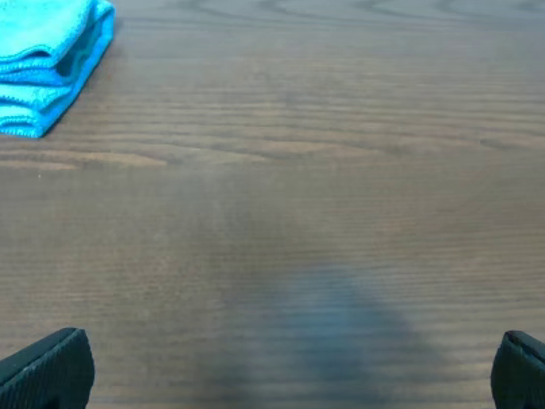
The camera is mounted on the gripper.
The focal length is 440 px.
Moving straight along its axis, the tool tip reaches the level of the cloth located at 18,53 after 25.2 centimetres.
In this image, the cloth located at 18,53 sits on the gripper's left.
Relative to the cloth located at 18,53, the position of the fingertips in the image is lower.
